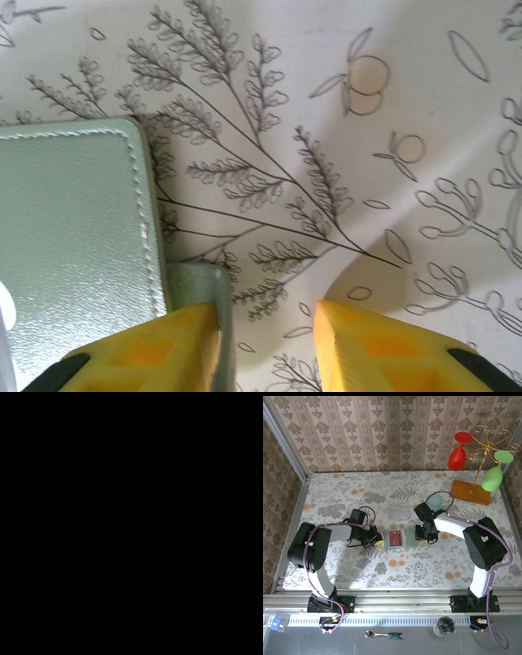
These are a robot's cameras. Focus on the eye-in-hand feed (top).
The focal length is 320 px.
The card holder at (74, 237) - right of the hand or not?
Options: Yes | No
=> No
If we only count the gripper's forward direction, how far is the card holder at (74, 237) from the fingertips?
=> 11 mm
